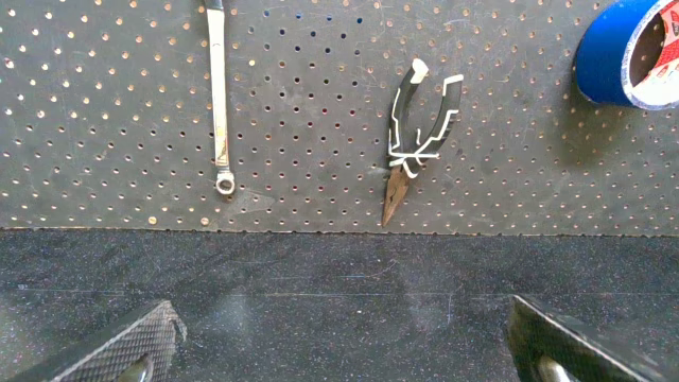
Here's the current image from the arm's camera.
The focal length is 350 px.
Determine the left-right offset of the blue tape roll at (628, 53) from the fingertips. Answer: 21.8 centimeters right
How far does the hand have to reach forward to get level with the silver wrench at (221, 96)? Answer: 22.9 centimeters
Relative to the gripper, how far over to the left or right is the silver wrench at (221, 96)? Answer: 11.2 centimeters left
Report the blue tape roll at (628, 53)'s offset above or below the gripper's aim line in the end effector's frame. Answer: 5.2 centimeters up
